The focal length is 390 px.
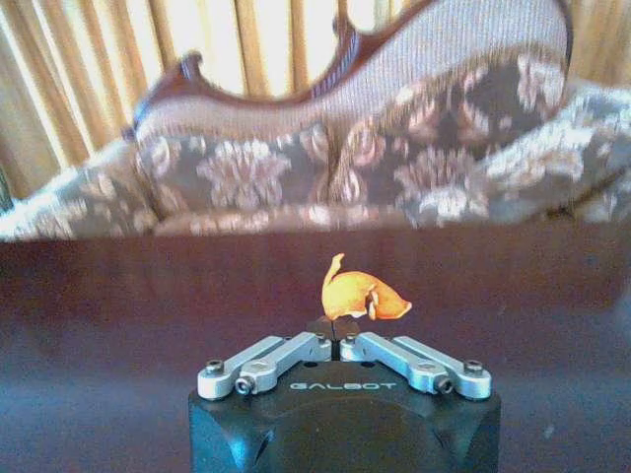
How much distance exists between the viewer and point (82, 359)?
0.935ft

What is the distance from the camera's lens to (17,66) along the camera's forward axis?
1.92 m

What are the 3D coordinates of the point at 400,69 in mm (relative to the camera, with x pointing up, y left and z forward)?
(597, -315, 1351)

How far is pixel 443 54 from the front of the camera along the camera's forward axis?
1301 mm

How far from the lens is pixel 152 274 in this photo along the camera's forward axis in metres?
0.37

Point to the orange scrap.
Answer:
[360, 293]

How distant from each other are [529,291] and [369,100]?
1.22 m

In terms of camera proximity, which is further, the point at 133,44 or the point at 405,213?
the point at 133,44

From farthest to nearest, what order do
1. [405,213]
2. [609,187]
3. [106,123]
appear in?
[106,123] > [405,213] > [609,187]

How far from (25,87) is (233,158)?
146.5 cm

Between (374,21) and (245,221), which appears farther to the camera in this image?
(374,21)

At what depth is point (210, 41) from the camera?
187.4 centimetres

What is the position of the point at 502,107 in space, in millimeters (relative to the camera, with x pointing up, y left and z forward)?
(402, -585, 1174)

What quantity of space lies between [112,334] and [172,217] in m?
1.12

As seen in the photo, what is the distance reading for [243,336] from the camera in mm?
292

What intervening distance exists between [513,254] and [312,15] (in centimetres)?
179.3

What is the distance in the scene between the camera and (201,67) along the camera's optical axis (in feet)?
4.82

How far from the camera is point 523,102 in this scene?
1.16 m
